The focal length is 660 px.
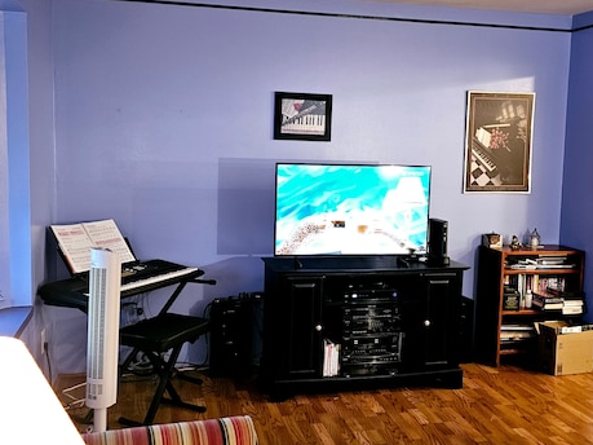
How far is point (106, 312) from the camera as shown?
2.47 m

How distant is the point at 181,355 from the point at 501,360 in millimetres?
2250

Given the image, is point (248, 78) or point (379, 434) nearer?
point (379, 434)

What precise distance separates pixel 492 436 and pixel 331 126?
2163 millimetres

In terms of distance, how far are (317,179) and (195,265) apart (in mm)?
1011

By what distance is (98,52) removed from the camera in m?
4.07

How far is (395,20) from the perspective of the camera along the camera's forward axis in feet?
14.6

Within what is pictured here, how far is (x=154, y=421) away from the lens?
3524 mm

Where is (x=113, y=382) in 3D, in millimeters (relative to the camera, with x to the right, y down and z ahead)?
(-717, 623, 2603)

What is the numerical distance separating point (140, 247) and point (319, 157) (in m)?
1.32

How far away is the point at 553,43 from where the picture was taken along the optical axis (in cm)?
472

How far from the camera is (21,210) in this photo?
3.30 m

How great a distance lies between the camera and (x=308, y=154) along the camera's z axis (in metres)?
4.41

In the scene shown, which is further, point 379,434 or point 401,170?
point 401,170

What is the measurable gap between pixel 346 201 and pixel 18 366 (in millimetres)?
3240

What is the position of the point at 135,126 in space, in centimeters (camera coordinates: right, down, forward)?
(-102, -61, 416)

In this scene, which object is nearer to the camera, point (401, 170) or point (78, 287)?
point (78, 287)

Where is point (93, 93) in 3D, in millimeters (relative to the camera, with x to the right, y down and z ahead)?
(-1255, -797, 4084)

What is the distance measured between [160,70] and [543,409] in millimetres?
3094

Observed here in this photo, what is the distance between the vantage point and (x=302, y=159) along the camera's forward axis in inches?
174

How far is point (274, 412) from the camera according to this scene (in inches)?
148
